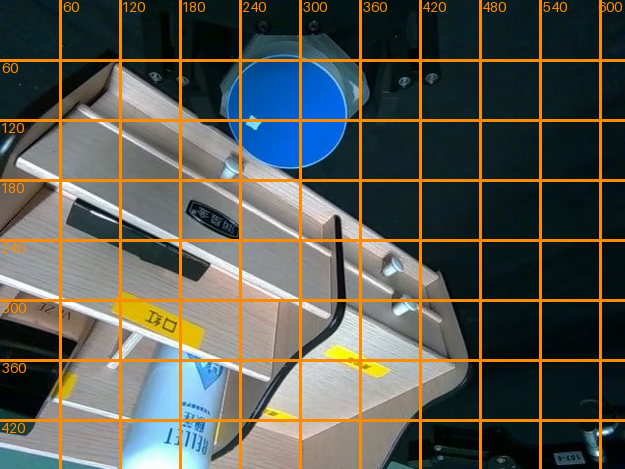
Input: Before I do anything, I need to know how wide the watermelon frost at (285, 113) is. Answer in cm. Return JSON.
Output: {"estimate_cm": 5.7}
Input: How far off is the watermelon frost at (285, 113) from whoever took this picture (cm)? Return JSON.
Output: {"estimate_cm": 16.9}
